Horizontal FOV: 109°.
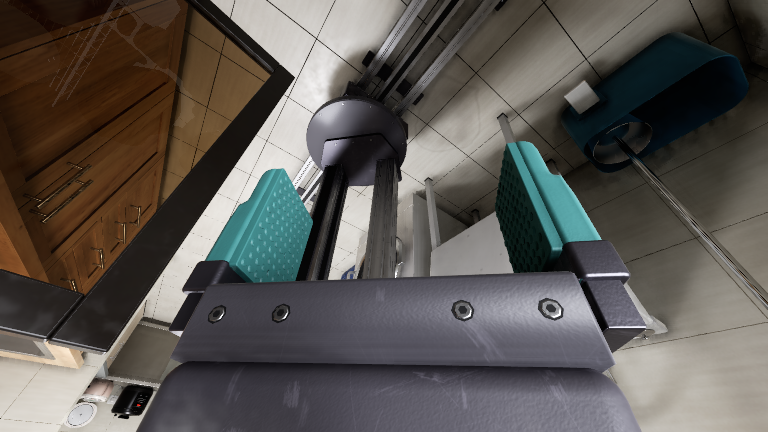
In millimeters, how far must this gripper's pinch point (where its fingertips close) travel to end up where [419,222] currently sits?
1420

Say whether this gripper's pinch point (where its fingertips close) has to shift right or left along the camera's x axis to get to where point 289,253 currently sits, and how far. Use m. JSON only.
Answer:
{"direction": "left", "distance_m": 0.047}

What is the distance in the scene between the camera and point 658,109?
116.2cm

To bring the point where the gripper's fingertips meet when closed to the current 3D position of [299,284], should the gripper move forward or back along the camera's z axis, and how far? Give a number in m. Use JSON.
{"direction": "back", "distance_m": 0.059}

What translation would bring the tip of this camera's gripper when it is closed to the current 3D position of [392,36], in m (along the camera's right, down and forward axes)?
(0.028, -0.670, 0.914)

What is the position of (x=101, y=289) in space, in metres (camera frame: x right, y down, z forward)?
(-0.327, 0.085, 0.318)

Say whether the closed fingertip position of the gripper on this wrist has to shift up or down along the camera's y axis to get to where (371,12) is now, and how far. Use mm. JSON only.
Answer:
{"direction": "up", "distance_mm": 747}

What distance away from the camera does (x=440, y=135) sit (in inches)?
54.55

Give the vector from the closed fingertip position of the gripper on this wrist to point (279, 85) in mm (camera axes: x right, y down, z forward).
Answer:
(-282, -334, 599)

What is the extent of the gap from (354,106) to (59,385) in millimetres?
2434

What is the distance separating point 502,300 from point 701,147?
5.307ft

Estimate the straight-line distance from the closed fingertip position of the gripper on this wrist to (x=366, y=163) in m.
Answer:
1.122

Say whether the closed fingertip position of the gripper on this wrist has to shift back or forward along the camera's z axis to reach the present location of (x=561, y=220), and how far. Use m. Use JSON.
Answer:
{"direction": "back", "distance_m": 0.052}

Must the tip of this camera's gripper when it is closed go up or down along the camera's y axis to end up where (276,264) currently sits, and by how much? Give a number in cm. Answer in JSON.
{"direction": "down", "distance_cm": 3.3}

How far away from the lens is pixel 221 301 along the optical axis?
0.239ft

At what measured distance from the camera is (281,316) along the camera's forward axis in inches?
2.61

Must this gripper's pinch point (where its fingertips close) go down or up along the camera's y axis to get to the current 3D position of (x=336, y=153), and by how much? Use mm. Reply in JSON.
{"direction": "up", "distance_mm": 259}

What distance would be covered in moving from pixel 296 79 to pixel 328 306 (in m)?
1.370

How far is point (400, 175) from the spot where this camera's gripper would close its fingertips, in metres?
1.151

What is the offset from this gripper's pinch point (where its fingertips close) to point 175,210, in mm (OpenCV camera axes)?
(-317, 5, 281)
